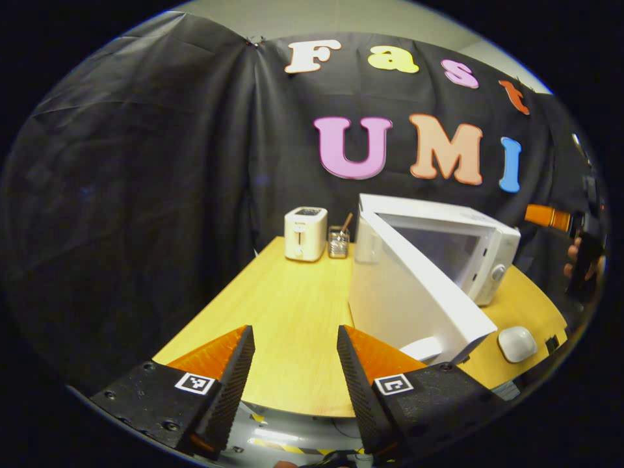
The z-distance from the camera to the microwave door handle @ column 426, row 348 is 0.123 meters.
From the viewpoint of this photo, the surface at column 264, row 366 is 0.263 meters away.
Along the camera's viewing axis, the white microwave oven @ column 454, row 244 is 0.440 meters out.
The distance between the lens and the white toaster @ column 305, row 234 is 0.620 meters.
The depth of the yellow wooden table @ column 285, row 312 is 0.409 meters.
